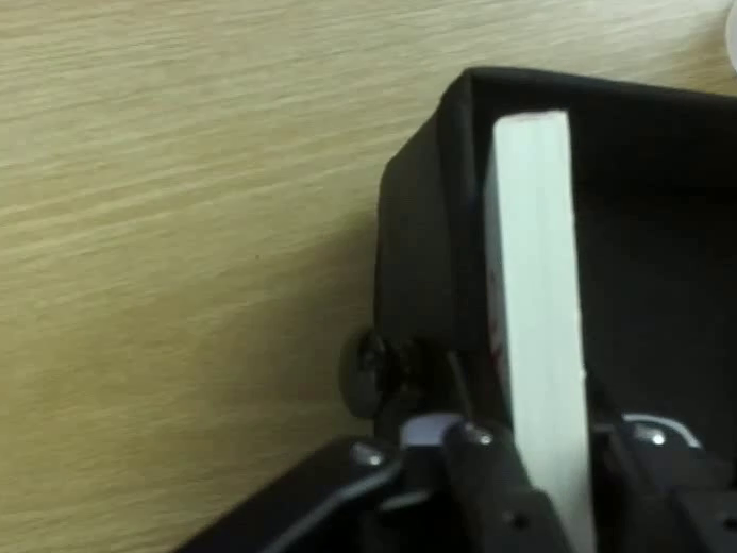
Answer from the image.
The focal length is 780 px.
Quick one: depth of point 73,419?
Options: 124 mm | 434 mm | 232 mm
232 mm
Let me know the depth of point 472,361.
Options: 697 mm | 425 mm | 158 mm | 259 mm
158 mm
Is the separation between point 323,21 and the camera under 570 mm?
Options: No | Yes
Yes
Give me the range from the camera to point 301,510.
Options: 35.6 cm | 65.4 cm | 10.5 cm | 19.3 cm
10.5 cm
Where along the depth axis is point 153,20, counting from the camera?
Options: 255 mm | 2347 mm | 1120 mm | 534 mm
255 mm
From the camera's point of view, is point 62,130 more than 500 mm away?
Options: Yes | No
No
